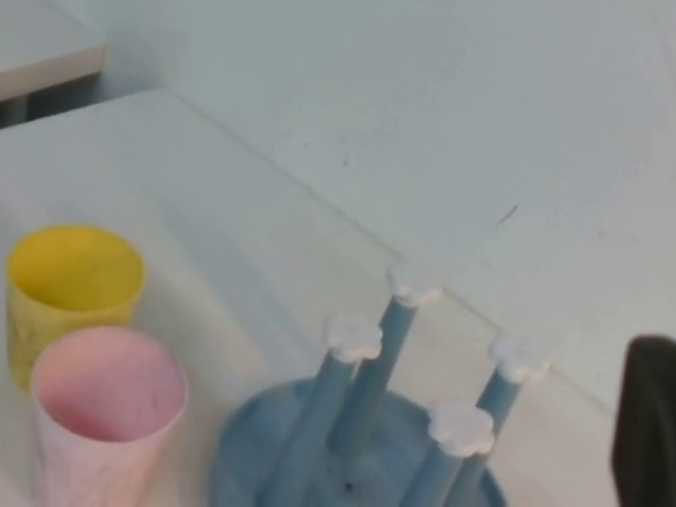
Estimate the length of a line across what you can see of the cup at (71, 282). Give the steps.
Real size ≈ 8.2 cm
Edges: (7, 325), (130, 244)
Apparent size = sqrt((130 - 7)^2 + (325 - 244)^2) = 147 px
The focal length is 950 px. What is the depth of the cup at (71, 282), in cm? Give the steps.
Depth = focal length * real size / apparent size = 950 * 8.2 / 147 = 53.0 cm
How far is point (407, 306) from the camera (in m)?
0.526
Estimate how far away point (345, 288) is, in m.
0.701
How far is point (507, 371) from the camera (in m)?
0.470
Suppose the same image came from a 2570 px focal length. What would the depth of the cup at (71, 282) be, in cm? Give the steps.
Depth = focal length * real size / apparent size = 2570 * 8.2 / 147 = 143.4 cm
